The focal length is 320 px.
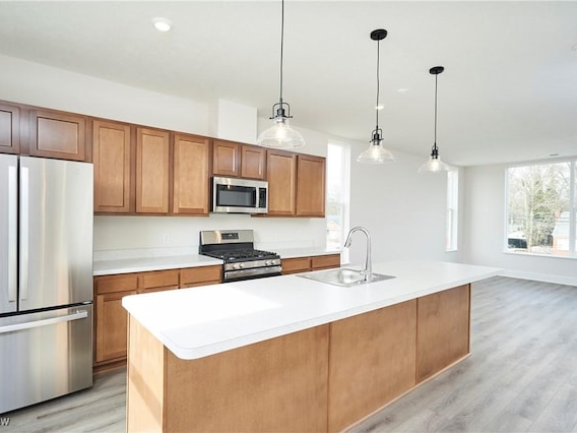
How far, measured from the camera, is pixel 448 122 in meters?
4.57

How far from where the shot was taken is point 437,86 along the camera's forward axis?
3.31 metres

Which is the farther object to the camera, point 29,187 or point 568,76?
point 568,76

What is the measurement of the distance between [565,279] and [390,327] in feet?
22.8

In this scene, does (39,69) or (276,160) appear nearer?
(39,69)

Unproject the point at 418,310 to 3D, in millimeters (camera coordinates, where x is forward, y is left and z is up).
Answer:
(2619, -1029, -749)

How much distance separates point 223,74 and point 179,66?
1.33ft

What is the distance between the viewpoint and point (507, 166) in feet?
25.9

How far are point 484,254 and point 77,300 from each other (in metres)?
8.81

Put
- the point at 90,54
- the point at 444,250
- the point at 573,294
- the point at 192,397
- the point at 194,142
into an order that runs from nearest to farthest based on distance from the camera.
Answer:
the point at 192,397 < the point at 90,54 < the point at 194,142 < the point at 573,294 < the point at 444,250

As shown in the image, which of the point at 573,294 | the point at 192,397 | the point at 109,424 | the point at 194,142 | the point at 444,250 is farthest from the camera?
the point at 444,250

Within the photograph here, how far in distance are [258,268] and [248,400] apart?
193cm

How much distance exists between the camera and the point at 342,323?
2.04m

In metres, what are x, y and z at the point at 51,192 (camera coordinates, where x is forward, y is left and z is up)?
(2.27, 1.70, 0.17)

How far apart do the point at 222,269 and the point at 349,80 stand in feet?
7.43

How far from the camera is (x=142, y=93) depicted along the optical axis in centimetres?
348

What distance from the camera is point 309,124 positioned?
4699 millimetres

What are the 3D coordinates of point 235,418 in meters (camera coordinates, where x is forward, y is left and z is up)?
(1.61, 0.27, -1.01)

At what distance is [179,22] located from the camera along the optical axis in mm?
2226

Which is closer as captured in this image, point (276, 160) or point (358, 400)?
point (358, 400)

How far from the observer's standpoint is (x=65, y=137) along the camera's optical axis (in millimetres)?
2697

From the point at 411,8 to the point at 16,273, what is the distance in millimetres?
3109

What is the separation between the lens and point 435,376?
2840 mm
